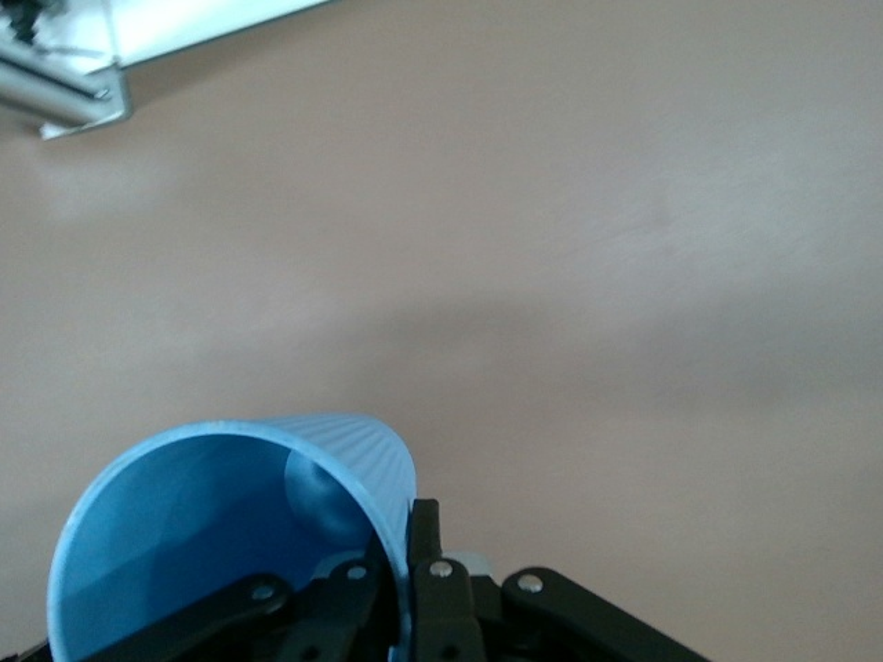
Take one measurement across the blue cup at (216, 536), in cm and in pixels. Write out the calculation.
Real size ≈ 8.1 cm
Edge pixels: (59, 540), (405, 533)
Apparent size = √((405 - 59)² + (540 - 533)²) = 346 px
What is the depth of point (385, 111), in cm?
40.2
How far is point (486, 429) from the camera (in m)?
0.413
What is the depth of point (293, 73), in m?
0.413
